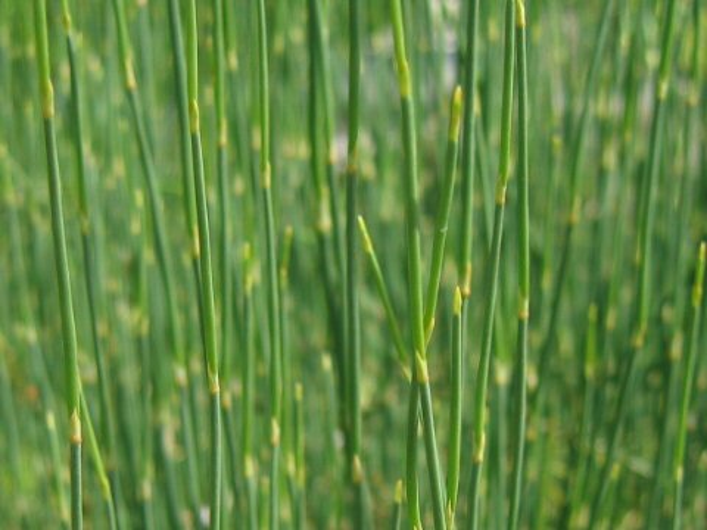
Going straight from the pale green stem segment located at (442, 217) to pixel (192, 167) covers 4 centimetres.
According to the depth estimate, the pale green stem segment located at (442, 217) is 23 centimetres from the camera.
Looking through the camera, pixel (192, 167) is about 24 centimetres away.
